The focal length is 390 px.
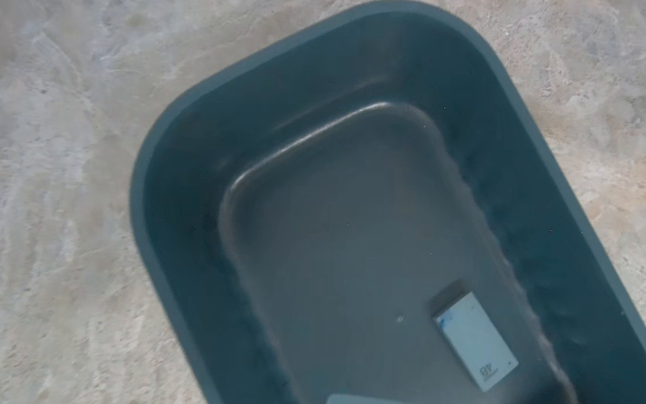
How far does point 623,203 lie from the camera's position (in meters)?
0.211

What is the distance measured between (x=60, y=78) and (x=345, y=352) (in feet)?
0.699

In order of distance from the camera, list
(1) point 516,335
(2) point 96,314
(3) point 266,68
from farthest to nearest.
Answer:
(2) point 96,314 > (1) point 516,335 > (3) point 266,68

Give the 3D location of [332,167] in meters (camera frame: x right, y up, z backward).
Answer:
(0.007, 0.017, -0.220)

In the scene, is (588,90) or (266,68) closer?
(266,68)

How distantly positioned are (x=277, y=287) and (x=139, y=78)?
13.7 cm

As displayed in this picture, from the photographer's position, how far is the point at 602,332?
0.154 meters

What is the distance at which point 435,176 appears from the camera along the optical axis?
0.708ft

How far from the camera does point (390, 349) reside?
0.200m

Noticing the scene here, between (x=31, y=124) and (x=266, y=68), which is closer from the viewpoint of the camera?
(x=266, y=68)

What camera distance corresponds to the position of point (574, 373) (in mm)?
183

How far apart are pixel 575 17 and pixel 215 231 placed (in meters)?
0.248

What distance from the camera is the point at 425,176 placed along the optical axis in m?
0.216

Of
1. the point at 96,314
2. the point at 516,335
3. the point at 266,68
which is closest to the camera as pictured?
the point at 266,68

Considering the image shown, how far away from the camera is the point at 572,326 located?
174 millimetres

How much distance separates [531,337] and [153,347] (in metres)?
0.205

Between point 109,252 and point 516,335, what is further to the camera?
point 109,252

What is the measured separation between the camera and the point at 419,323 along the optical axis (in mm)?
201

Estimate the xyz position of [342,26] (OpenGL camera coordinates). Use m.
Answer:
(0.010, 0.068, -0.172)

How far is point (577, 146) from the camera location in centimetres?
22.0

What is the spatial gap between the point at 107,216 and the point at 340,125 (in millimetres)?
135

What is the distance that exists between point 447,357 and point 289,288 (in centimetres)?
9.2

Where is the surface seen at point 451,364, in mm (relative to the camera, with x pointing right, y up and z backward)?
(70, -83, -196)
